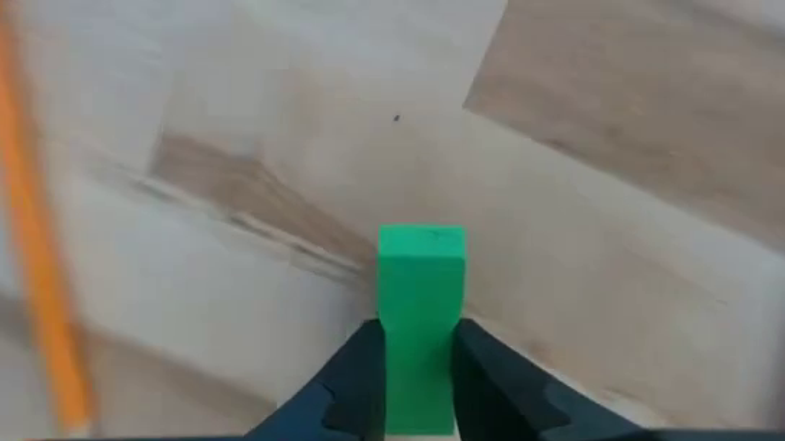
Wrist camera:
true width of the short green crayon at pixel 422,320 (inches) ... 0.6
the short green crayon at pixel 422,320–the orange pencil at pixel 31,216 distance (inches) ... 4.0
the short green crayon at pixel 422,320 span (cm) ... 4.8
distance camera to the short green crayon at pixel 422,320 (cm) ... 10.1
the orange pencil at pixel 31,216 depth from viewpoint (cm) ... 11.9
